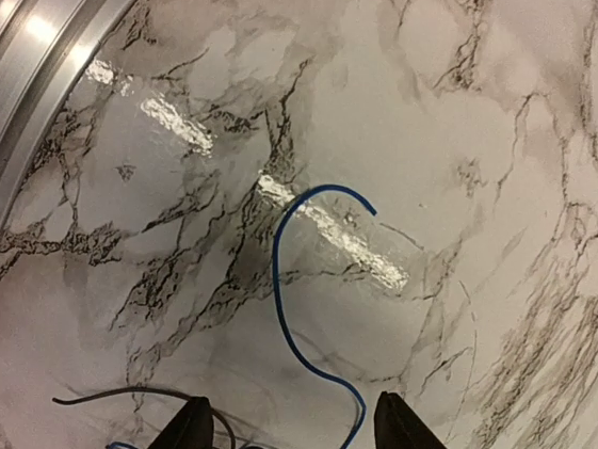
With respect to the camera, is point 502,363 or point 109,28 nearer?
point 109,28

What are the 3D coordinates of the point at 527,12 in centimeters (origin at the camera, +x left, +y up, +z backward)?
(-11.0, 10.2, -13.3)

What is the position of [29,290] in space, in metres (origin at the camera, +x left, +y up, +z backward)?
(0.109, -0.026, -0.119)

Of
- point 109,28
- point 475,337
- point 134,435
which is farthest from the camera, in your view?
point 475,337

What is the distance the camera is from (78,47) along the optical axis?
0.107m

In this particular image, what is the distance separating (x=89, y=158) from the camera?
0.379ft

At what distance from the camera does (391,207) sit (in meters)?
0.138

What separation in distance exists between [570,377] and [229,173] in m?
0.244

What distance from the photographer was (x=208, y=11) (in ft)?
0.372

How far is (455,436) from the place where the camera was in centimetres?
17.1

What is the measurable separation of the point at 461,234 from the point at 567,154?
0.079 metres

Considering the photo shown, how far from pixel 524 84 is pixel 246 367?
0.175 m

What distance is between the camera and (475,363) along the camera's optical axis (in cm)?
16.2

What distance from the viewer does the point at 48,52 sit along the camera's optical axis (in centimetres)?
10.5

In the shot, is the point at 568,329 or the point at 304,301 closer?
the point at 304,301

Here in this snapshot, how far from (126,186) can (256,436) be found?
0.398ft

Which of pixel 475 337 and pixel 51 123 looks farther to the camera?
pixel 475 337

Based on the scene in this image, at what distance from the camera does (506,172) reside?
0.145 m

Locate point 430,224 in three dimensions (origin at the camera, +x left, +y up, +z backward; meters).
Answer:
(-0.053, 0.000, -0.142)

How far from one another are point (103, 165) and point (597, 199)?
0.242m

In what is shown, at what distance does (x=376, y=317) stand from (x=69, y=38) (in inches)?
6.43

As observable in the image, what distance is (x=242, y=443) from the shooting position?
14.7 cm

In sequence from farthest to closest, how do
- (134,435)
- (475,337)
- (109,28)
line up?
(475,337), (134,435), (109,28)
